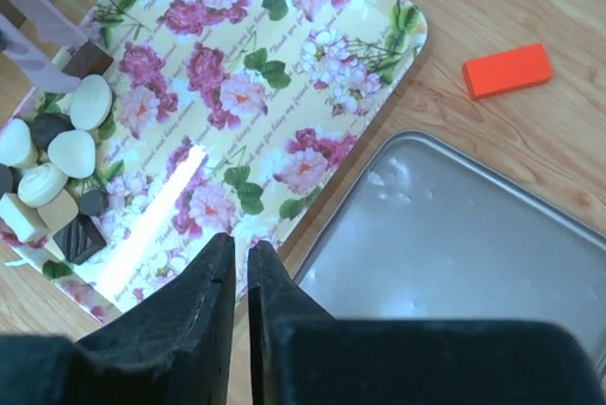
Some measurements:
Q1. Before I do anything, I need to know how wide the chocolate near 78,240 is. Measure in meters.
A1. about 0.027 m

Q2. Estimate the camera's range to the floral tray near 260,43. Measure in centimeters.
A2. about 36.4 cm

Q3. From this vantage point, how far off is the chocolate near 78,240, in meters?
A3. about 0.348 m

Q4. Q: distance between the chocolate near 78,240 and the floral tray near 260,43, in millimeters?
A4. about 187 mm

